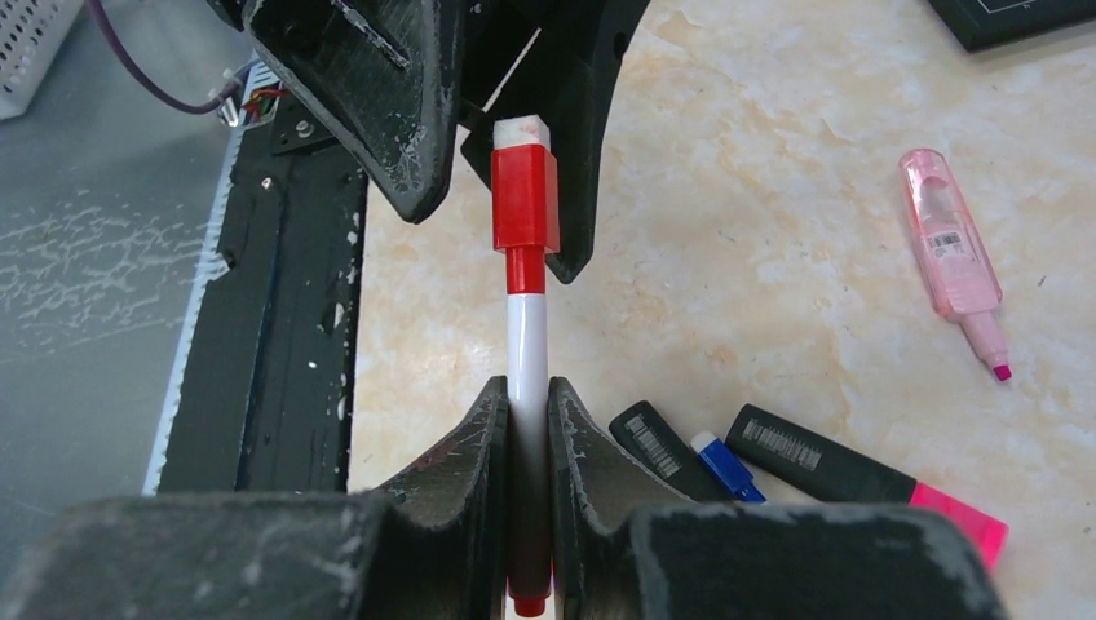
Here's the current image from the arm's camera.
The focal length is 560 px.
Query: Along whichever side is longest, how long is the translucent pink pen at [957, 270]?
A. 76 millimetres
B. 116 millimetres
Result: B
Query: Say which is more distant from the camera: the pink cap at [988, 532] or the translucent pink pen at [957, 270].
A. the translucent pink pen
B. the pink cap
Result: A
